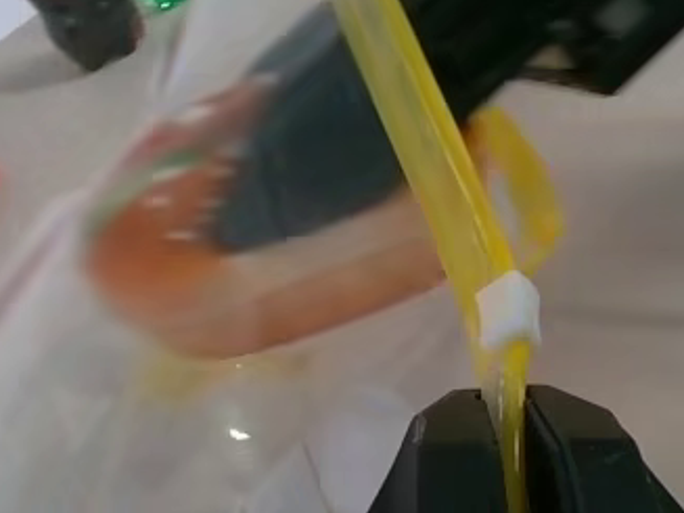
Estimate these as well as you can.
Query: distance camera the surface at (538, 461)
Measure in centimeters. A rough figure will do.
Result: The surface at (538, 461) sits about 8 cm away.
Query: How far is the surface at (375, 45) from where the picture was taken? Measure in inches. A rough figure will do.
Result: Estimated at 5 in.
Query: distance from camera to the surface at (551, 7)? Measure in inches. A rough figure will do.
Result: Estimated at 6 in.
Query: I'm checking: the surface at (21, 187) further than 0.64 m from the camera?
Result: nope
